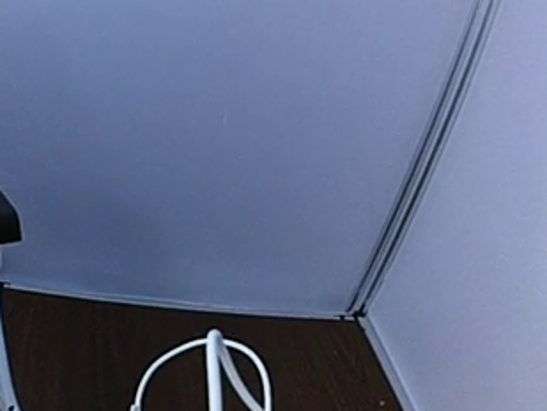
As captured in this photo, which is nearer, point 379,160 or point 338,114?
point 338,114

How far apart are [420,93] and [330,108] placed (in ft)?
0.517

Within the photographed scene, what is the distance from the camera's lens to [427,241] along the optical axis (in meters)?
0.990

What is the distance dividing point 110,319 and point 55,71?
38.4 centimetres

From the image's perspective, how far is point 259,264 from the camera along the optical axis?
104.0 cm

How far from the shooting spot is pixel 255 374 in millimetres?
903

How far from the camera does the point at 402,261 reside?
3.459ft

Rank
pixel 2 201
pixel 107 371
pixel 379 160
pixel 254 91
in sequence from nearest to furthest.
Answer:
1. pixel 2 201
2. pixel 107 371
3. pixel 254 91
4. pixel 379 160

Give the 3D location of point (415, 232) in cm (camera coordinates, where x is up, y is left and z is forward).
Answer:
(-5.0, -24.6, 102.9)

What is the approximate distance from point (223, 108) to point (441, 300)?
456mm

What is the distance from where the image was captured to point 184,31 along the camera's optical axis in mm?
784

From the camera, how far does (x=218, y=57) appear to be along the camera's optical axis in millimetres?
819

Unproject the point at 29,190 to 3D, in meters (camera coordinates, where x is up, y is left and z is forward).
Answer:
(0.018, 0.365, 0.850)

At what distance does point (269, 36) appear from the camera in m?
0.821

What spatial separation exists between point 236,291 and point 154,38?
479mm

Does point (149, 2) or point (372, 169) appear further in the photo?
point (372, 169)

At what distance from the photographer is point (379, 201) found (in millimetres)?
1038

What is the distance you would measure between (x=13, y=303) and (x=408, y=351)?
64.6 centimetres

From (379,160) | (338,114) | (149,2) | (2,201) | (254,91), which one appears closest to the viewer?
(2,201)

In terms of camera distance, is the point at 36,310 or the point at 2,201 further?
the point at 36,310

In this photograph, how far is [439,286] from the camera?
94.3 cm

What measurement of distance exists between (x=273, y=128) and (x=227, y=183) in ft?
0.370

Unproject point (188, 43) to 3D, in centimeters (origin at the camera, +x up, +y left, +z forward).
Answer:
(22.1, 11.5, 79.5)
